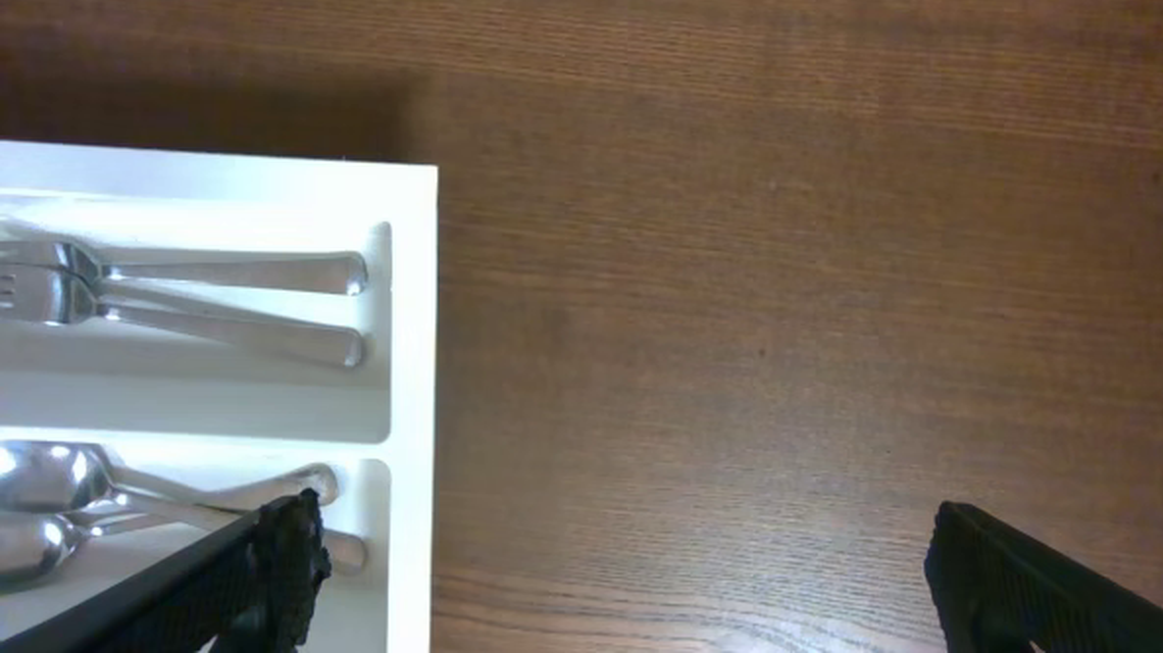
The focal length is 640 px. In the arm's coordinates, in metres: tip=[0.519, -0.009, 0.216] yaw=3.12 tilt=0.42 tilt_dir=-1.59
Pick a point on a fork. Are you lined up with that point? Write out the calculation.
Fork: at (46, 297)
Going straight down, the gripper lands at: (624, 367)
Error right in the image ≈ -0.272 m
Error up in the image ≈ 0.032 m
Image right, in the arm's axes = (cos(yaw), sin(yaw)) = (cos(3.12), sin(3.12)) = (-1.000, 0.022)
Image up, in the arm's axes = (-sin(yaw), cos(yaw)) = (-0.022, -1.000)
Move = error right × image right + error up × image up = -0.272 × (-1.000, 0.022) + 0.032 × (-0.022, -1.000) = (0.271, -0.038) m
New position = tip + move = (0.519, -0.009) + (0.271, -0.038) = (0.790, -0.047) m
Length of the move = √(0.271² + (-0.038)²) = 0.274 m
Lined up (within 0.02 m)? 0.274 ≥ 0.02, so no
